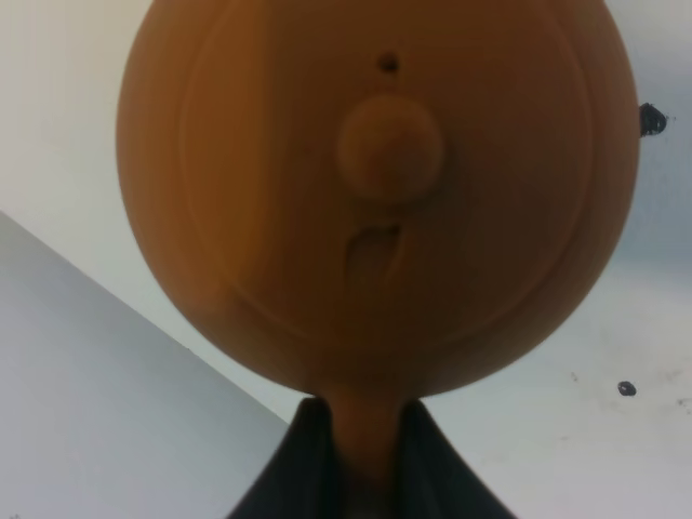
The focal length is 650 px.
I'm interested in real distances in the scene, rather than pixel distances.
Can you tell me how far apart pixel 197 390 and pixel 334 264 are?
36.9 cm

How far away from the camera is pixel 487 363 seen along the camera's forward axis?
0.341ft

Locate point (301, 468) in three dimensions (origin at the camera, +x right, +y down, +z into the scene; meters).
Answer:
(-0.007, 0.029, 0.093)

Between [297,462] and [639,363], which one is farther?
[639,363]

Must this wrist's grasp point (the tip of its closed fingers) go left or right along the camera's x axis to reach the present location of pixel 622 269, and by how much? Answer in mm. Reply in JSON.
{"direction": "right", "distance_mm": 88}

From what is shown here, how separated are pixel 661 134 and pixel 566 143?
10.7 centimetres

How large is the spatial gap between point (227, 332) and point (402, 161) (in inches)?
1.52

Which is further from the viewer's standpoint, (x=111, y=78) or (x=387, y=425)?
(x=111, y=78)

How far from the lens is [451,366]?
101mm

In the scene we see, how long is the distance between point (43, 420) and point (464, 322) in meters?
0.376

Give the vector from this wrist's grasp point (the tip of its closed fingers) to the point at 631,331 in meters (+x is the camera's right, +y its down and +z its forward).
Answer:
(0.098, -0.006, 0.114)

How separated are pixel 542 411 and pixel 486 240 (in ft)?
0.722

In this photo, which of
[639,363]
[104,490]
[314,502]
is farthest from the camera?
[104,490]

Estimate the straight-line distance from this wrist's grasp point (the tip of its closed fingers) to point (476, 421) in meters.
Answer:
0.212

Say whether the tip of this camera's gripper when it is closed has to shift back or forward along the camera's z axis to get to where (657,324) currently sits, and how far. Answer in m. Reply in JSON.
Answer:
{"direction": "forward", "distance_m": 0.107}

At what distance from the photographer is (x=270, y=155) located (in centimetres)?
8.9

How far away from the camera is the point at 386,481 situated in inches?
3.96

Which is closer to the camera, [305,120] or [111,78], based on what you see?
[305,120]

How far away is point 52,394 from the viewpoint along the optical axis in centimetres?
40.9

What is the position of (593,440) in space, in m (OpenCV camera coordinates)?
(0.106, 0.078, 0.291)

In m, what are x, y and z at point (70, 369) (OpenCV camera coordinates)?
(-0.177, 0.067, 0.418)

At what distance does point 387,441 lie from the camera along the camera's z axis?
0.101m

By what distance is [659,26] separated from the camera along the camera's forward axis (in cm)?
16.6

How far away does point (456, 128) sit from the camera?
0.089 m

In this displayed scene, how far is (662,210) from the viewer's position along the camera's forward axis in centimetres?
20.0

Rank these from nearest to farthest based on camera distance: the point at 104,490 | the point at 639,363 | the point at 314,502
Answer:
the point at 314,502 → the point at 639,363 → the point at 104,490
